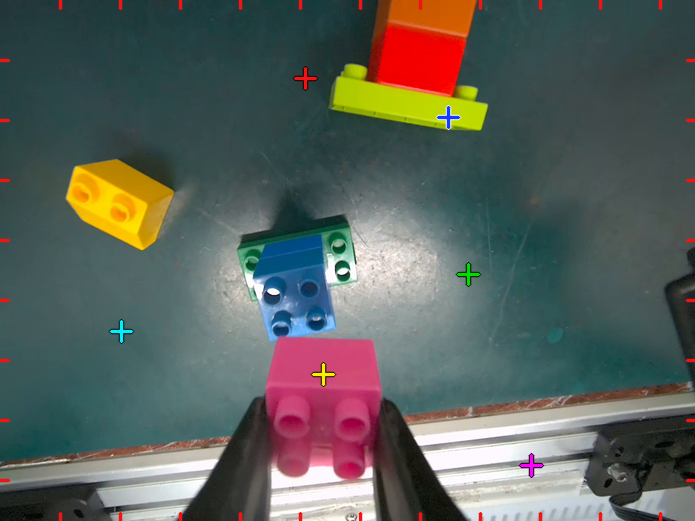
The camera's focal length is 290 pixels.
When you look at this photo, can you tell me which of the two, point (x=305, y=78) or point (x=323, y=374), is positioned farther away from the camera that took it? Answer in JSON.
{"value": "point (x=305, y=78)"}

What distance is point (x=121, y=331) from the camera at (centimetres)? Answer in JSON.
{"value_cm": 17.5}

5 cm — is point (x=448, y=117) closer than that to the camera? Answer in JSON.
{"value": false}

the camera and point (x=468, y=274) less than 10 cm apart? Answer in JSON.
{"value": false}

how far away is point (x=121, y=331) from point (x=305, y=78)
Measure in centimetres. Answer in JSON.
{"value_cm": 17.8}

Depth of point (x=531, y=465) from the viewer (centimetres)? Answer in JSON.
{"value_cm": 25.4}

